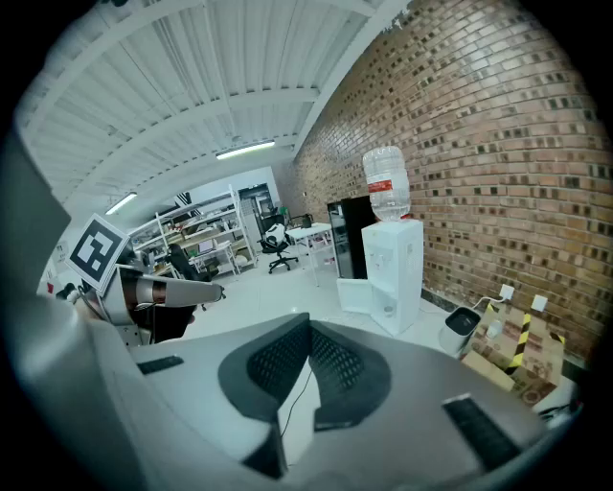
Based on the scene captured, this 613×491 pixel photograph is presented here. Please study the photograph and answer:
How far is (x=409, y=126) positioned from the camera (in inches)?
29.46

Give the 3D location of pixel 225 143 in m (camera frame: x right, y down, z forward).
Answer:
(-1.695, -2.059, 2.389)

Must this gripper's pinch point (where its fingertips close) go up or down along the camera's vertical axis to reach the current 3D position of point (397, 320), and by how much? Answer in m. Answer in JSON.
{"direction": "down", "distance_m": 0.487}

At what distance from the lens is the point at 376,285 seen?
0.884 m

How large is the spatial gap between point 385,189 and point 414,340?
1041mm

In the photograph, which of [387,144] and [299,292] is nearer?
[387,144]

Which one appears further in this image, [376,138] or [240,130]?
[240,130]

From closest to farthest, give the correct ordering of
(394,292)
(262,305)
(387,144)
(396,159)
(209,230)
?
(396,159) < (394,292) < (387,144) < (262,305) < (209,230)

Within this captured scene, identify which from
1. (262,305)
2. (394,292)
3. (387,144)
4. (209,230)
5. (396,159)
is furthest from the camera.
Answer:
(209,230)

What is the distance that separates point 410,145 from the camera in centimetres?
81.9

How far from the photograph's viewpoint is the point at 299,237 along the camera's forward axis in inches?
65.89

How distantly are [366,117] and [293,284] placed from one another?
2192mm

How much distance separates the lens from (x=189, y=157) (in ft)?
7.539

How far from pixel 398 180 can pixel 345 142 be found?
48.12 inches

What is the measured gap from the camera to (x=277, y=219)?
2786mm

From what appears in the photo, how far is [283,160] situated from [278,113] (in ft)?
4.545

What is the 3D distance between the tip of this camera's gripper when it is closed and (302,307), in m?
1.541

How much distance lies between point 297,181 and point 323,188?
62.94 inches

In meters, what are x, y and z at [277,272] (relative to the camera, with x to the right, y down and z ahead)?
(-0.558, 0.545, 2.579)

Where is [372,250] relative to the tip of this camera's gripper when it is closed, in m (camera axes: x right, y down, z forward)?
(0.420, -0.004, 0.773)

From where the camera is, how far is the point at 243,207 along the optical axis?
409.7cm

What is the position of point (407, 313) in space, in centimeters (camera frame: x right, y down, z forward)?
(70.2, 49.3, 83.8)

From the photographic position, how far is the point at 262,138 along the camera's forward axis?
108.05 inches

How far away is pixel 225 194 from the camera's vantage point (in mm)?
2753

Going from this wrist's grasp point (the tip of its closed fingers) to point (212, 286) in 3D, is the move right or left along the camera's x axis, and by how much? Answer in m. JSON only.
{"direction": "left", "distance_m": 0.112}

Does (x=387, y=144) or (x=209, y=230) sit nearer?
(x=387, y=144)

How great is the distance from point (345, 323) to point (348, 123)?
2052 millimetres
